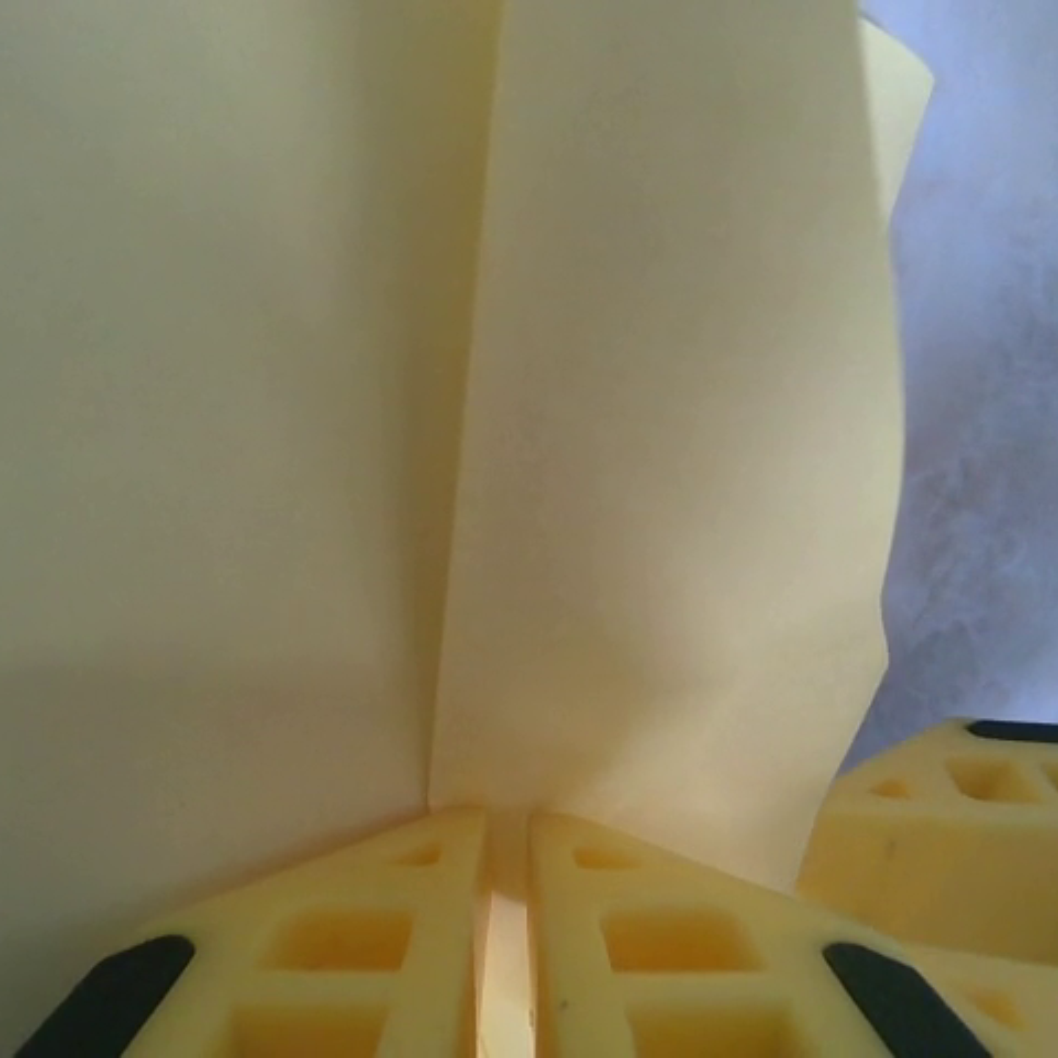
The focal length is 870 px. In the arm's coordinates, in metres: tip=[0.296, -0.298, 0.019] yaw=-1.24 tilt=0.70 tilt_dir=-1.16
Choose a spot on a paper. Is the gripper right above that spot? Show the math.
Paper: pixel (192, 281)
Going straight down, the gripper lands at: (480, 826)
Error right in the picture ≈ -0.024 m
Error up in the picture ≈ 0.060 m
Picture right, in the arm's axes = (cos(yaw), sin(yaw)) = (cos(-1.24), sin(-1.24)) = (0.325, -0.946)
Picture up, in the arm's axes = (-sin(yaw), cos(yaw)) = (0.946, 0.325)
Move = error right · picture right + error up · picture up = -0.024 · (0.325, -0.946) + 0.060 · (0.946, 0.325) = (0.049, 0.042) m
New position = tip + move = (0.296, -0.298) + (0.049, 0.042) = (0.345, -0.256) m
Distance to move = √(0.049² + 0.042²) = 0.065 m
Lined up (within 0.02 m)? 0.065 ≥ 0.02, so no
